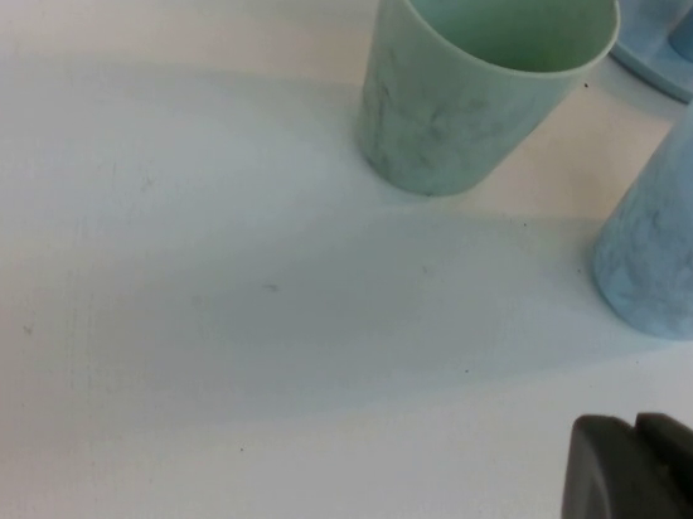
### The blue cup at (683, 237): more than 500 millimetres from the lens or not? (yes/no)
No.

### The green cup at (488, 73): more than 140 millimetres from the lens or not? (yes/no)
Yes.

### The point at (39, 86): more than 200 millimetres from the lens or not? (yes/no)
Yes.

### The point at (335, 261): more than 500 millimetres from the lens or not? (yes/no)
No.

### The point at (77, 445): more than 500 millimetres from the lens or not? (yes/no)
No.

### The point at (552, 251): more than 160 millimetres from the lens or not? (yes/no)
Yes.

